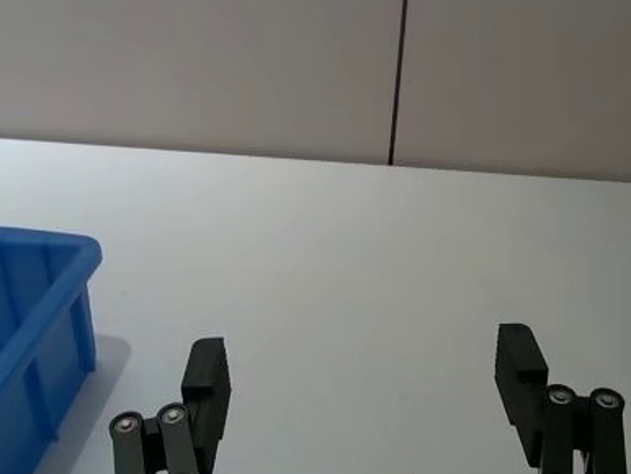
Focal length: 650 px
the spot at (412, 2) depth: 0.514m.
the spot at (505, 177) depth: 0.575m.
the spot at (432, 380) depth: 0.363m.
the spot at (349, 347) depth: 0.383m.
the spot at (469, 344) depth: 0.388m.
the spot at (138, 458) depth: 0.147m.
